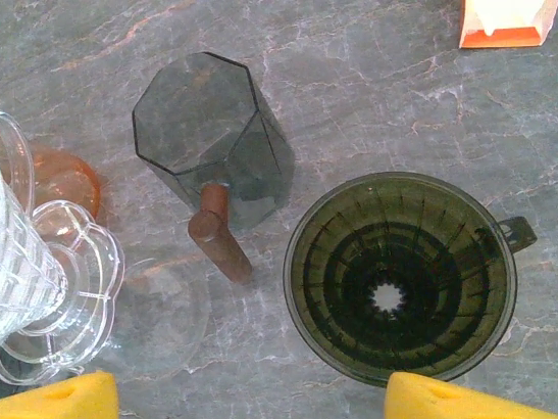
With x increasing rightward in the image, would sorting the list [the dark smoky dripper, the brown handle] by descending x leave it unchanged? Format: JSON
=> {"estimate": "yes"}
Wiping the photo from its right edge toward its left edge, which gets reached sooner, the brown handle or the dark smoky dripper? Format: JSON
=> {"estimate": "the dark smoky dripper"}
